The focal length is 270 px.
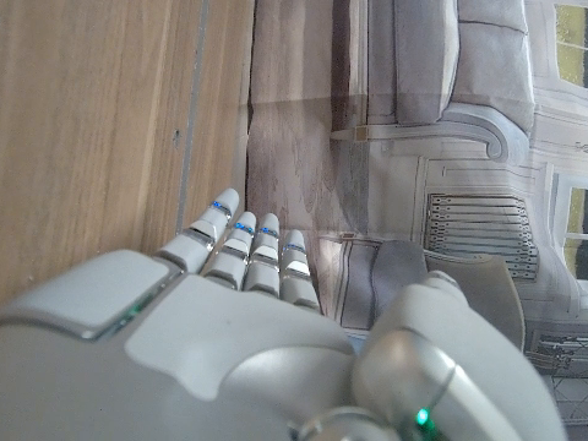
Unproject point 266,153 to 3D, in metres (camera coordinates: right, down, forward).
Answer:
(-0.052, -0.122, 0.552)

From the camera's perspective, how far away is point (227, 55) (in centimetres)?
42.9

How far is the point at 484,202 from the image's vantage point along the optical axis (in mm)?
459

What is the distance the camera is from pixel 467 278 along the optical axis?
0.486m

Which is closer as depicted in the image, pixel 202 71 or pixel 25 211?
pixel 25 211

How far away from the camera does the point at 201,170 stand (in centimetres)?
33.6

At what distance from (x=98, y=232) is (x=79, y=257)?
18 millimetres

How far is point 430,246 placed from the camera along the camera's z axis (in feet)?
1.643

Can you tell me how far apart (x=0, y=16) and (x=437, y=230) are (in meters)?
0.542

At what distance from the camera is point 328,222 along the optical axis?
54.9cm

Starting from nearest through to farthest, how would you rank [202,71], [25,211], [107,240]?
[25,211], [107,240], [202,71]

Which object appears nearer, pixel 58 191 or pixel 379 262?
pixel 58 191

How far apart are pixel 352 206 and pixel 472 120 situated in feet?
0.840

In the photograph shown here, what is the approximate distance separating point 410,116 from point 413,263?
256 millimetres

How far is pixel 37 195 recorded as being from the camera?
0.115m

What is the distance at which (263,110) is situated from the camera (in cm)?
56.2

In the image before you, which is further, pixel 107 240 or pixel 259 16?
pixel 259 16

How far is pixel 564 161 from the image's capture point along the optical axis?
0.497 m

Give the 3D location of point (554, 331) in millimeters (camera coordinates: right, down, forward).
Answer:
(476, 187, 456)

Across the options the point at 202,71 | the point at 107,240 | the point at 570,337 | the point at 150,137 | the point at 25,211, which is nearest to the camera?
the point at 25,211

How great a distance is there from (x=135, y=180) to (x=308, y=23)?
0.523 metres

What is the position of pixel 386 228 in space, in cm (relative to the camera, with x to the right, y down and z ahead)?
(18.4, 1.5, 52.3)
